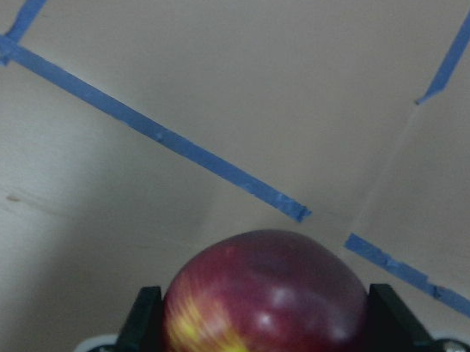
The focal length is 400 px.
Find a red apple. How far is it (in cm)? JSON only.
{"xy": [265, 295], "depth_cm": 13.6}
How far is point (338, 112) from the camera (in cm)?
25.3
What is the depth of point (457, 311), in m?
0.254
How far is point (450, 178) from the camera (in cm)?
25.9
